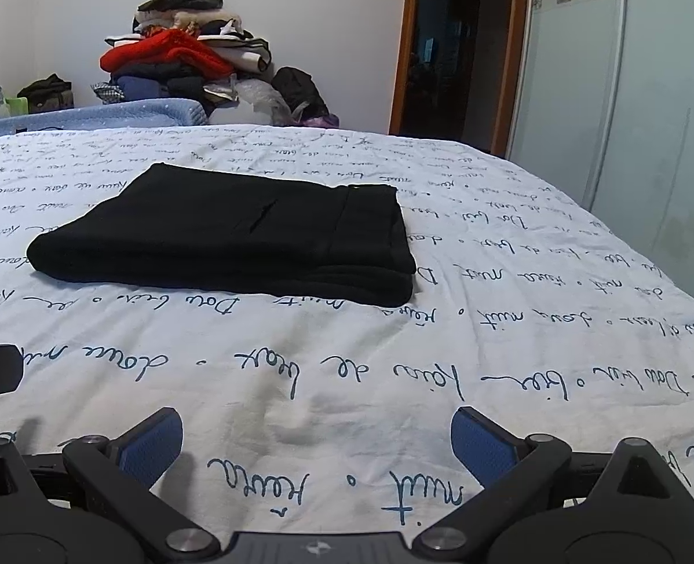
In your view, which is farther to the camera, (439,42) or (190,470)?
(439,42)

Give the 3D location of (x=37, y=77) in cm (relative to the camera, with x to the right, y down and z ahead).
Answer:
(-231.3, -165.8, 245.0)

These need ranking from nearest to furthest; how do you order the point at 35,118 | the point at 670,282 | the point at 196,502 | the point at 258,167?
the point at 196,502 → the point at 670,282 → the point at 258,167 → the point at 35,118

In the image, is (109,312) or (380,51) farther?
(380,51)

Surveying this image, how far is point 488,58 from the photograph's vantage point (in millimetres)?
3346

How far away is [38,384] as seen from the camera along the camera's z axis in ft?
0.573

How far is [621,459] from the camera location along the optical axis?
0.248 ft

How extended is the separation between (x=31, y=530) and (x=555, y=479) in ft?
0.327

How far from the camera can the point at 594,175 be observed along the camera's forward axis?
3.383ft

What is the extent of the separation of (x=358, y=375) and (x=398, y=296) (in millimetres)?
87

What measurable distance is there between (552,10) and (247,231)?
5.186 feet

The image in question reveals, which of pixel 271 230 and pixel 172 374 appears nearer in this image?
pixel 172 374

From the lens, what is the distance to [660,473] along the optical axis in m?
0.068

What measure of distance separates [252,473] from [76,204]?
0.399 metres

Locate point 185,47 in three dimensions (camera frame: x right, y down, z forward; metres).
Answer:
(-0.867, -1.336, 2.058)

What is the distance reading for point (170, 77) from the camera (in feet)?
6.766

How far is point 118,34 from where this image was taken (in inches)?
94.68

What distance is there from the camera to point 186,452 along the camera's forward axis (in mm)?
157

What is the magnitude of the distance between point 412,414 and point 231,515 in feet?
0.311

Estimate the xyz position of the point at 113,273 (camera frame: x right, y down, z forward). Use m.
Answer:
(-0.159, -0.009, 0.268)

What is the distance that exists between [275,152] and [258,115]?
1.884 metres

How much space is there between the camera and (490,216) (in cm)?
47.8

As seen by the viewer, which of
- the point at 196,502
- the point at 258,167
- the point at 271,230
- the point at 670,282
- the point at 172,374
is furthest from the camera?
the point at 258,167
